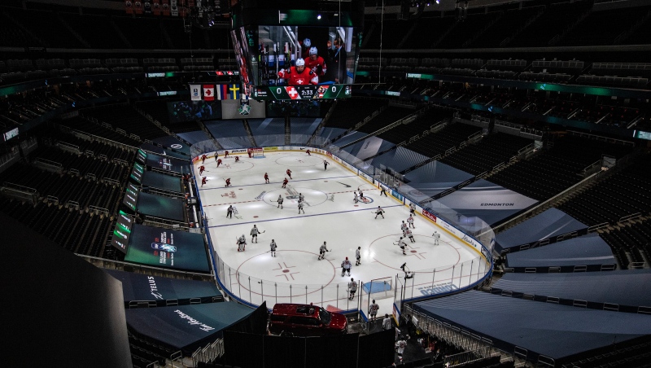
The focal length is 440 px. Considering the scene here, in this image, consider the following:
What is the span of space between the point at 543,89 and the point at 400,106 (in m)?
22.4

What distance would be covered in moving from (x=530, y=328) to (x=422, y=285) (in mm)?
6264

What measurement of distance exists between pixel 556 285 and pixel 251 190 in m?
23.2

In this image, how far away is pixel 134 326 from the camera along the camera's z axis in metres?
13.4

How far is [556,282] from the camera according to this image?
1858 centimetres

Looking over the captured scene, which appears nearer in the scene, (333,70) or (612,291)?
(612,291)

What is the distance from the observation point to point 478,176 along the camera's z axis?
109ft

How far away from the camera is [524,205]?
2745cm

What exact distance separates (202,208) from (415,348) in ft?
64.0

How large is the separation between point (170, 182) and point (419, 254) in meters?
20.7

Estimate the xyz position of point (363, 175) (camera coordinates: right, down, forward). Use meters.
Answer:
(3.38, -0.76, 39.16)

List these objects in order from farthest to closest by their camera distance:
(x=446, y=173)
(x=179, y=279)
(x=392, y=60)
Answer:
1. (x=392, y=60)
2. (x=446, y=173)
3. (x=179, y=279)

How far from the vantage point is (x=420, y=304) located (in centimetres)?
1756

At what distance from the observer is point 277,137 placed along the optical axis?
166ft

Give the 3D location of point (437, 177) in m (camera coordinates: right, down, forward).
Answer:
(8.84, -0.55, 34.62)

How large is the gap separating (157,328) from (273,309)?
435cm

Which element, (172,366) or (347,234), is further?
(347,234)

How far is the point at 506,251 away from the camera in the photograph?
23.2 metres

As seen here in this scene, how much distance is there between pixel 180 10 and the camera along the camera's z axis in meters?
45.4

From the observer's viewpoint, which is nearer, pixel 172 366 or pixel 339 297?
pixel 172 366

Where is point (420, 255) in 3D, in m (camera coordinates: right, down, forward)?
(5.12, 3.85, 23.66)

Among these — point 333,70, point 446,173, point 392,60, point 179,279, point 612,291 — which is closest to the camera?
point 612,291

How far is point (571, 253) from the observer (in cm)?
2119
